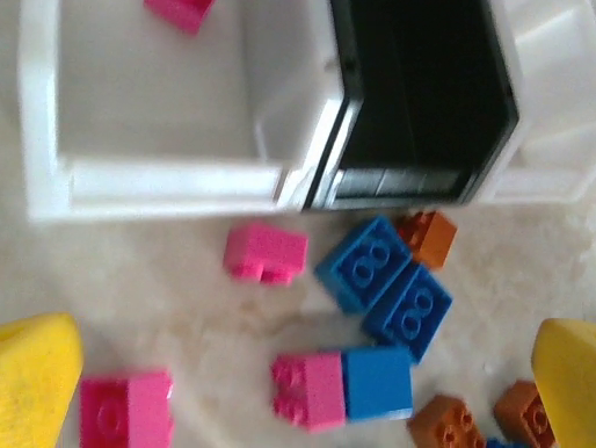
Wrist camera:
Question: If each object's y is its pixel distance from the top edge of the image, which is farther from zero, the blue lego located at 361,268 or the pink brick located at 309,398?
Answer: the pink brick

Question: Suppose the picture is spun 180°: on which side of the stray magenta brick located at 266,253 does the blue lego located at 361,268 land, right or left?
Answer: left

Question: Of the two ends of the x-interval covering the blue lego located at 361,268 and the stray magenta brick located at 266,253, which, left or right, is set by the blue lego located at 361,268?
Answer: right

